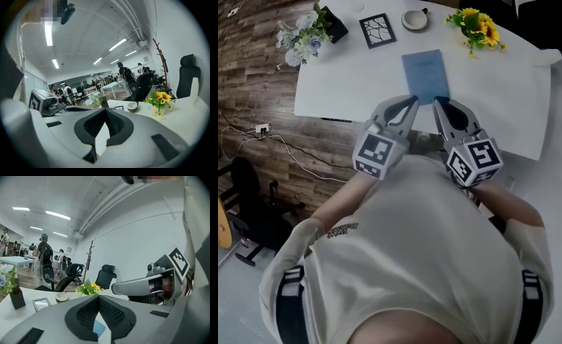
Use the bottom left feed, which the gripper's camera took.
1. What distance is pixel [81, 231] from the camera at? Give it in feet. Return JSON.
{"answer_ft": 10.8}
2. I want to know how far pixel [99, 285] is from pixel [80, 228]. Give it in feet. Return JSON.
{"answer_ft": 11.2}
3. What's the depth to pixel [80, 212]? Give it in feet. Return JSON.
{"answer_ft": 8.1}
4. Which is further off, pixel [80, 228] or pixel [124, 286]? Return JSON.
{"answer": "pixel [80, 228]"}
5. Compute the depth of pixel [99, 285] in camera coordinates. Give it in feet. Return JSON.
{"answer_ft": 4.0}
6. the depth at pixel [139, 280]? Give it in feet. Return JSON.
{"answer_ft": 0.3}
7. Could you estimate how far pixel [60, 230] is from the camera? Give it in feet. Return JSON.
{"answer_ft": 14.0}
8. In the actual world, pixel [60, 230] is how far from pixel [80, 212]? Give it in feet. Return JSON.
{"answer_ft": 11.1}
